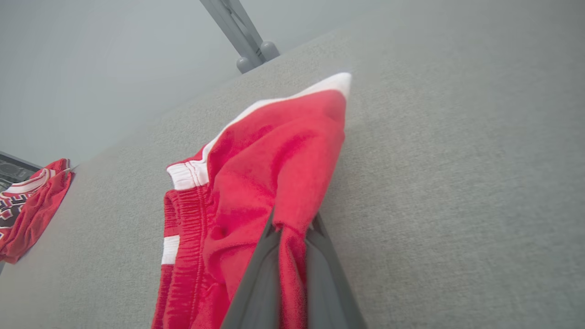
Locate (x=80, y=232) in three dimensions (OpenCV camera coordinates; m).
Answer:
(-0.296, 0.097, 0.304)

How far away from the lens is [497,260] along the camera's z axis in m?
0.118

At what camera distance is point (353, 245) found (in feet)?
0.493

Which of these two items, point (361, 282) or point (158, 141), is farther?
point (158, 141)

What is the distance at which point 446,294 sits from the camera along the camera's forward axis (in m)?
0.120

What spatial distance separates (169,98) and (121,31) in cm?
20.6

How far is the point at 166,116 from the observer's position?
374 mm

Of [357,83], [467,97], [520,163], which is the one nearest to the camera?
[520,163]

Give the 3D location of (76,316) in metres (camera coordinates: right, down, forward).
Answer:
(-0.234, 0.167, 0.230)

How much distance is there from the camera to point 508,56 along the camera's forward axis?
174 mm

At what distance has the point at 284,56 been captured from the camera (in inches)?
12.29

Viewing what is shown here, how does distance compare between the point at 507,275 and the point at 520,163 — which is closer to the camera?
the point at 507,275

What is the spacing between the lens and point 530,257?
0.368ft

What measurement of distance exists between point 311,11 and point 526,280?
588 millimetres

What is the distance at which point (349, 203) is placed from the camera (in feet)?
0.542

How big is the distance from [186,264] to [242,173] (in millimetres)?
76

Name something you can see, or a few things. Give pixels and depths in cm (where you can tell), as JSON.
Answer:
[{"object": "jersey", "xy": [27, 205]}, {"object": "shorts", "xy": [256, 183], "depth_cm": 11.5}]

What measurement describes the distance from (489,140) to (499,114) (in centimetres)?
2.4
